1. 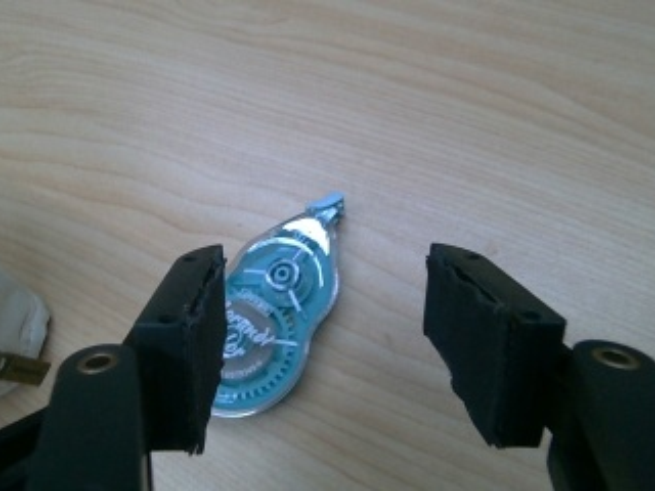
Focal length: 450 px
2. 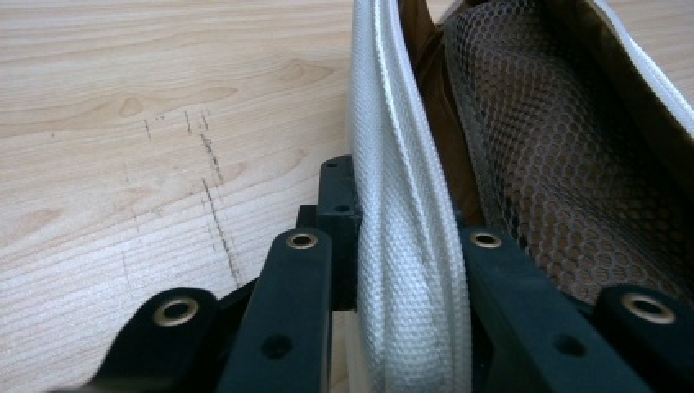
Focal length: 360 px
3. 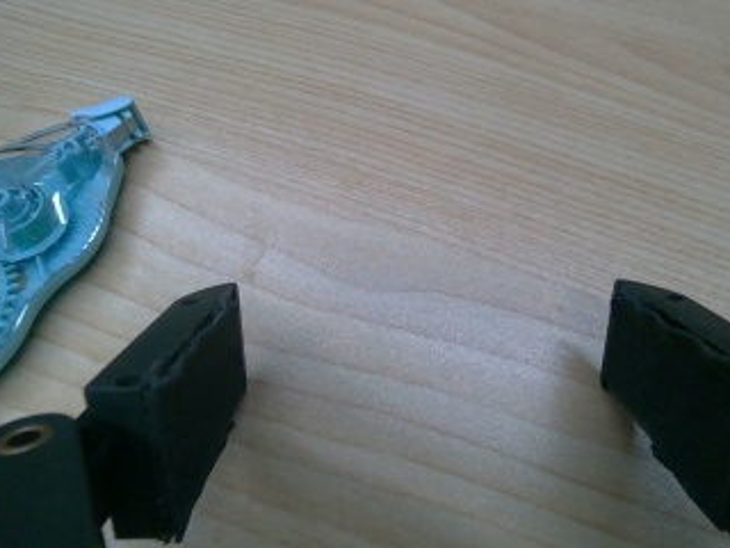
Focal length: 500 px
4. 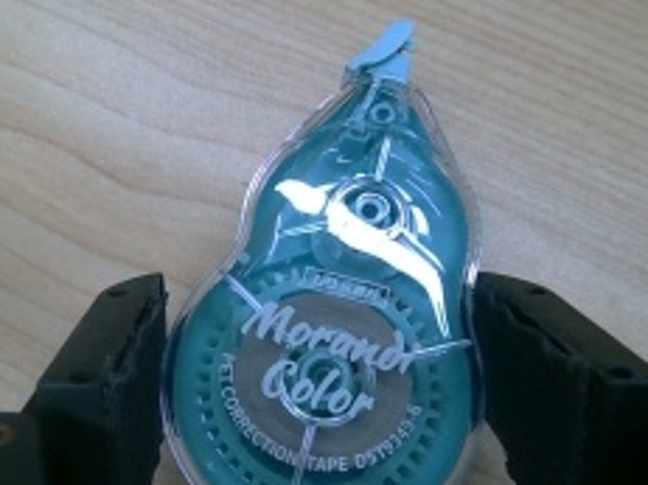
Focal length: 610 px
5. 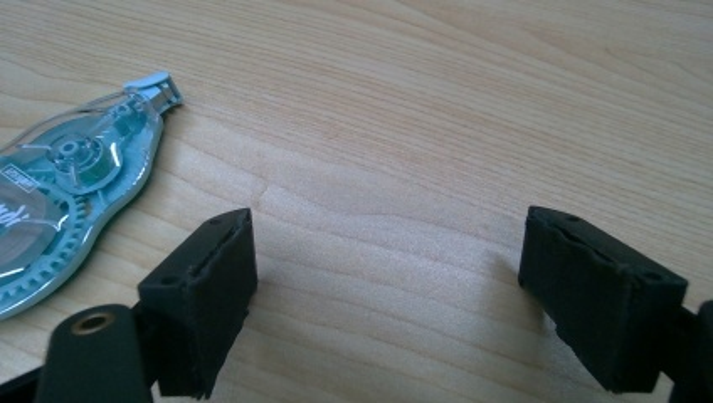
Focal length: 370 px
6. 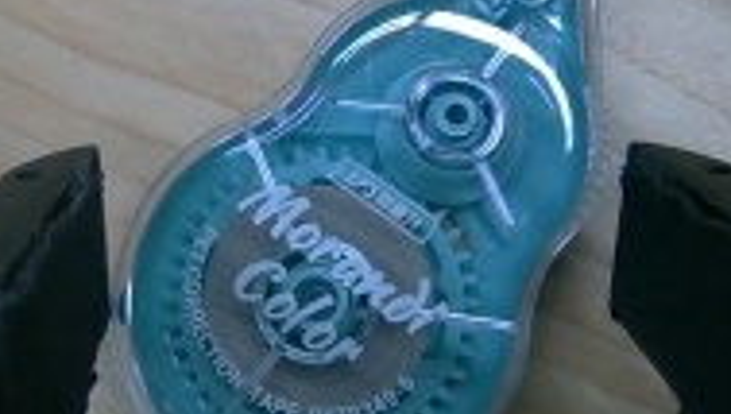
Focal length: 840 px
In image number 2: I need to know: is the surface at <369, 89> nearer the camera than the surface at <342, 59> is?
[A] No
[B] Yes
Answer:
B
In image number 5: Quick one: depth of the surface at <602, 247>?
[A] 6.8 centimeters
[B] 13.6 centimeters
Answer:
A
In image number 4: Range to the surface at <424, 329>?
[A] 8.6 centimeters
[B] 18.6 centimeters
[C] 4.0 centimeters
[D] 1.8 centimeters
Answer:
A
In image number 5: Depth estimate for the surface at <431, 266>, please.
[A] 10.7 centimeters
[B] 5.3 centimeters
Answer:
A
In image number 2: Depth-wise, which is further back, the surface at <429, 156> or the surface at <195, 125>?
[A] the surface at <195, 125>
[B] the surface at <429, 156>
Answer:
A
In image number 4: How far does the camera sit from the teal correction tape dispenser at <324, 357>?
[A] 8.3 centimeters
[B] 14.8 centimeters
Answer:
A
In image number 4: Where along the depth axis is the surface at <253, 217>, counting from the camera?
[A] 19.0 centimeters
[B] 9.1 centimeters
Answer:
B
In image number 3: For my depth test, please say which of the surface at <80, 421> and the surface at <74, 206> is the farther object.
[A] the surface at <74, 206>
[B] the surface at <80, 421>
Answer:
A
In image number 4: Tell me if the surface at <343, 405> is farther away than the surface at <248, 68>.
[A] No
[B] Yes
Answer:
A
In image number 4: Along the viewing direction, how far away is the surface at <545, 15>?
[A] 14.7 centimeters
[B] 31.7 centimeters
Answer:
A
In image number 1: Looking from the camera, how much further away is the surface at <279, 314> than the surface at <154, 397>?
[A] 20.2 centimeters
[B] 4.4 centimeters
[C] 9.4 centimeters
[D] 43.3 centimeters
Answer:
C
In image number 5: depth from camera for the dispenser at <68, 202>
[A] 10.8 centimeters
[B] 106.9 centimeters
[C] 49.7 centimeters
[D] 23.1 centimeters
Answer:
A
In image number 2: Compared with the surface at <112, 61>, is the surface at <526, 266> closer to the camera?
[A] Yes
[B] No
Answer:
A
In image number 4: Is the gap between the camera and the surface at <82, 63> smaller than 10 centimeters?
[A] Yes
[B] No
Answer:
B
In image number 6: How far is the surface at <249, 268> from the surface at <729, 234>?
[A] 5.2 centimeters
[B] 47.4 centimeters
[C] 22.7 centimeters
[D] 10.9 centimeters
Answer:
A
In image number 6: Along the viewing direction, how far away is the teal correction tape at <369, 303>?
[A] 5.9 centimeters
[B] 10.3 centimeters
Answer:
B
